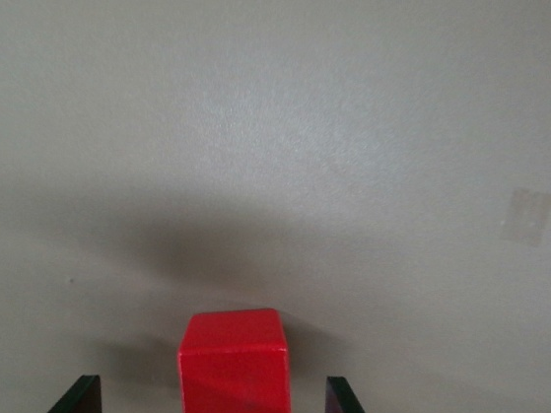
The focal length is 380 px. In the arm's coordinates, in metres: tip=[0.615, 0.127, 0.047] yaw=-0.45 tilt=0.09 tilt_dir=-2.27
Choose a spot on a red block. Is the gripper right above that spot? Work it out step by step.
Red block: pixel (234, 377)
Going straight down, the gripper lands at: (216, 376)
Error right in the picture ~ 0.008 m
Error up in the picture ~ -0.001 m
Picture right, in the arm's axes = (cos(yaw), sin(yaw)) = (cos(-0.45), sin(-0.45)) = (0.900, -0.435)
Picture up, in the arm's axes = (-sin(yaw), cos(yaw)) = (0.435, 0.900)
Move = error right * picture right + error up * picture up = 0.008 * (0.900, -0.435) + (-0.001) * (0.435, 0.900) = (0.007, -0.004) m
Goal = tip + move = (0.615, 0.127) + (0.007, -0.004) = (0.622, 0.123) m
Distance to move = sqrt(0.007**2 + (-0.004)**2) = 0.008 m
Lined up (within 0.02 m)? 0.008 < 0.02, so yes
